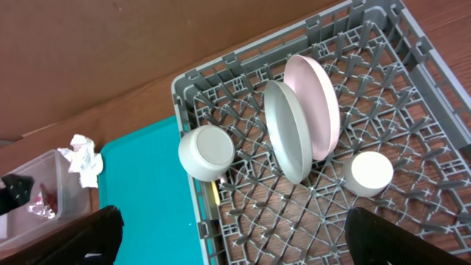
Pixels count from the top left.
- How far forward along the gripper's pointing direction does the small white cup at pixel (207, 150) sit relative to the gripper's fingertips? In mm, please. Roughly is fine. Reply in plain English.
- In the pointing direction, the distance still to close between the jaws and the small white cup at pixel (207, 150) is 333 mm.
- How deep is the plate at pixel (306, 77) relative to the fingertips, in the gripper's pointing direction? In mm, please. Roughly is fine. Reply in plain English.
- Along where the gripper points, the separation between its tips and the plate at pixel (306, 77) is 350 mm.
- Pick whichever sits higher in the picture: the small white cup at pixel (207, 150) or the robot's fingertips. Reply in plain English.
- The small white cup at pixel (207, 150) is higher in the picture.
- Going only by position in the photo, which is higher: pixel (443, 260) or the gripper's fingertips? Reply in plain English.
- The gripper's fingertips are higher in the photo.
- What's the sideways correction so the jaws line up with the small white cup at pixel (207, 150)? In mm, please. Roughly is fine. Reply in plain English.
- Lining my fingers up with the small white cup at pixel (207, 150) takes a sideways move of 53 mm to the left.
